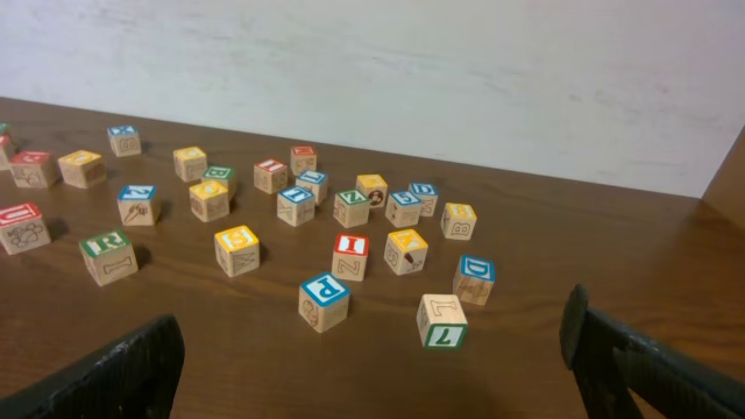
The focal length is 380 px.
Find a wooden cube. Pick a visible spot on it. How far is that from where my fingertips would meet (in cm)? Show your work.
Where the fingertips would meet: pixel (367, 346), depth ≈ 9.5 cm
Wooden cube: pixel (440, 318), depth ≈ 28.6 cm
Ahead = object depth − fingertip depth = 28.6 − 9.5 = 19.1 cm
Right of the fingertips ≈ 5.5 cm
Down from the fingertips ≈ 4.9 cm
Total distance = √(ahead² + right² + down²) = √(19.1² + 5.5² + 4.9²) = 20.5 cm
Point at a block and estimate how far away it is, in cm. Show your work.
Pixel: (324, 292)
Edge pixels: (305, 282), (342, 319)
Apparent size = √((342 − 305)² + (319 − 282)²) = 52 px
Actual size ≈ 4.2 cm
Distance from the camera = focal length × actual size / apparent size = 380 × 4.2 / 52 = 30.7 cm
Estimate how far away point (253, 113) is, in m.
0.600
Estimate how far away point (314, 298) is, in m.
0.286
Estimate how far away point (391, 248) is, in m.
0.368
